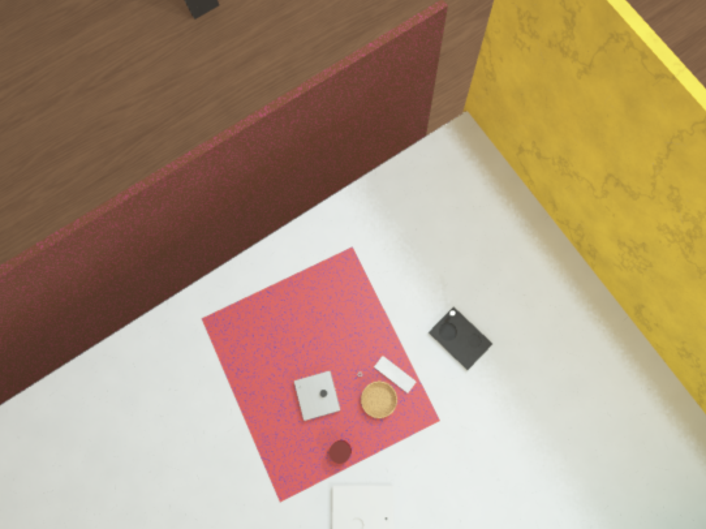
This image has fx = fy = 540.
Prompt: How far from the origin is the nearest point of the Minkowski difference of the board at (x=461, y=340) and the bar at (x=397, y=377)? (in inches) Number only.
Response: 3.7

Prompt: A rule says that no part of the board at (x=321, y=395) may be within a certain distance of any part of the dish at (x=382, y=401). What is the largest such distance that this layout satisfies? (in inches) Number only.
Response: 1.9

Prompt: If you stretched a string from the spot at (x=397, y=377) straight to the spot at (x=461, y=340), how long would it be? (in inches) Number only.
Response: 6.2

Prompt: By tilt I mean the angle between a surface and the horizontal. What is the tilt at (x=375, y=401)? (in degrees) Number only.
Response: 2

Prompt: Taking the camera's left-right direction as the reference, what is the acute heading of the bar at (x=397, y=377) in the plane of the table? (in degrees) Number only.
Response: 38

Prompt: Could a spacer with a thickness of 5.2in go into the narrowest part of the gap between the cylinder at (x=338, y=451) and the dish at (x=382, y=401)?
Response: no

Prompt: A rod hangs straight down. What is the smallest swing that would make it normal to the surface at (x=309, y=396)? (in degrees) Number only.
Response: 0

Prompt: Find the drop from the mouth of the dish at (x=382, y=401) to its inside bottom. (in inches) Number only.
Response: 0.6

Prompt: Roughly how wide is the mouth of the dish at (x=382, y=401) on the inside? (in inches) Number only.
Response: 2.8

